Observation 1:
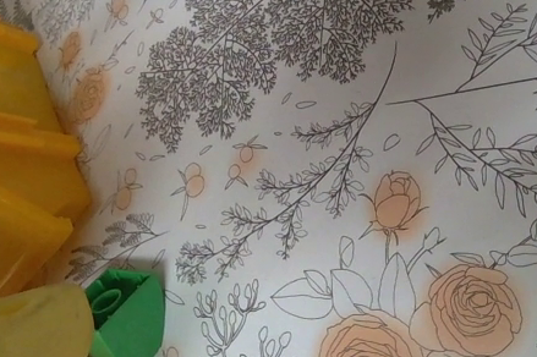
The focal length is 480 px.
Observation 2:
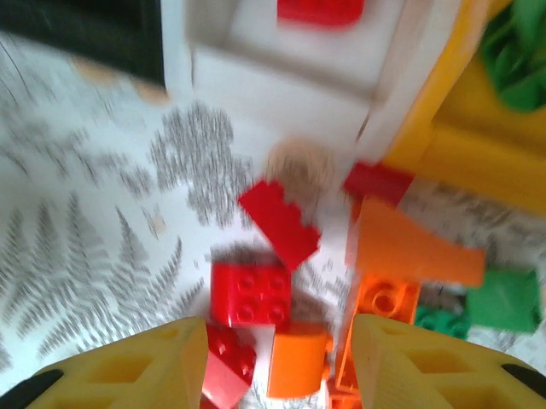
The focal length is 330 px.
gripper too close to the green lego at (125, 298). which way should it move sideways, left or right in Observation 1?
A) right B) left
A)
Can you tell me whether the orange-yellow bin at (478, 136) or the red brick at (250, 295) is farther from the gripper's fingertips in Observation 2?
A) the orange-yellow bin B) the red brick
A)
